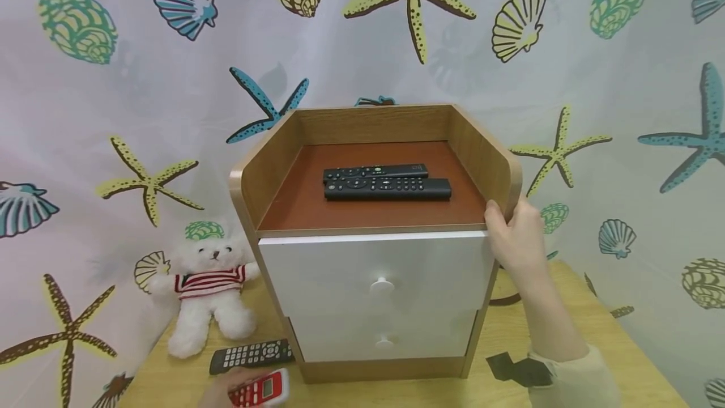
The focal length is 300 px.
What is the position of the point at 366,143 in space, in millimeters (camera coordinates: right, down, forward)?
(-31, -121, 562)

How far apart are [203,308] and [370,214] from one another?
0.528m

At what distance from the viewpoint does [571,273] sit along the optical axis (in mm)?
759

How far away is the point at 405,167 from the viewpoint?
1.439ft

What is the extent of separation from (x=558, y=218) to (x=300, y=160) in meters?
0.625

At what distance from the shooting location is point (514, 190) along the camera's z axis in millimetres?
321

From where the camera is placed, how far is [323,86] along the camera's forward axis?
53.6 centimetres

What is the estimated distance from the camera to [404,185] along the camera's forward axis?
38.7cm

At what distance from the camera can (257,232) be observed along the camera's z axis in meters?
0.336

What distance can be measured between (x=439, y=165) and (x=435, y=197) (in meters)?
0.109

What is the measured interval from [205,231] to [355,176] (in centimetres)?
51.8

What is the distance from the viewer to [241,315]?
0.659 m

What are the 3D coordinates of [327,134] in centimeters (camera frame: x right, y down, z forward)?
(-10.2, -13.9, 55.3)

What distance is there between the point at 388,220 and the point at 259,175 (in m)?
0.164

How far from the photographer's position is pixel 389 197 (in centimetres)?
38.2

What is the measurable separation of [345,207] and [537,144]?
463 mm

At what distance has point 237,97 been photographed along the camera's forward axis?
0.541 m

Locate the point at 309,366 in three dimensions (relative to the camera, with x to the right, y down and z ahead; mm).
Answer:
(-126, 309, 511)
